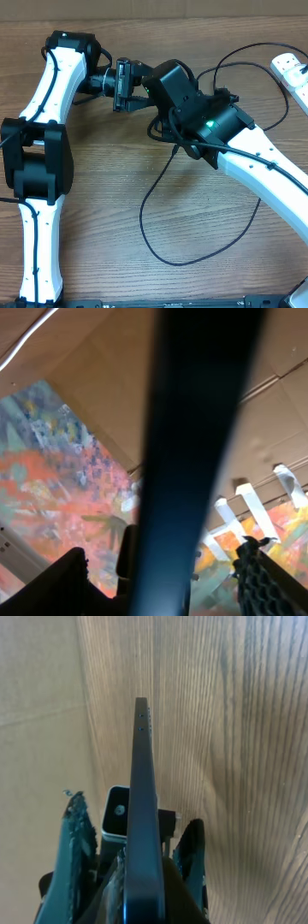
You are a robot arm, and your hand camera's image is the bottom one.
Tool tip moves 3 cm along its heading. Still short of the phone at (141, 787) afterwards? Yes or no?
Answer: no
